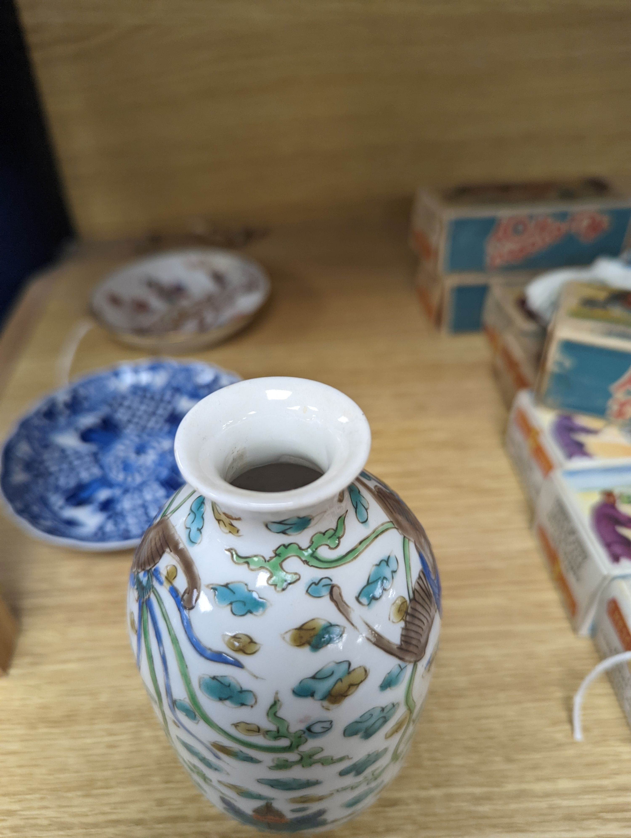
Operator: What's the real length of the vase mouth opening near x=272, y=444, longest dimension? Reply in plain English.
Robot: End to end, the vase mouth opening near x=272, y=444 spans about 6.1cm.
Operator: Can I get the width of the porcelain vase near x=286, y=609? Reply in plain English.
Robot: The span of the porcelain vase near x=286, y=609 from edge to edge is 9.5cm.
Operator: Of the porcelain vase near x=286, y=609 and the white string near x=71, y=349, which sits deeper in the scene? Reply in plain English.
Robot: Measured from the camera, the farther of the porcelain vase near x=286, y=609 and the white string near x=71, y=349 is the white string.
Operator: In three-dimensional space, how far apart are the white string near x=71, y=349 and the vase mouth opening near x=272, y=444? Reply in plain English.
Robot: The 3D distance between the white string near x=71, y=349 and the vase mouth opening near x=272, y=444 comes to 27.8cm.
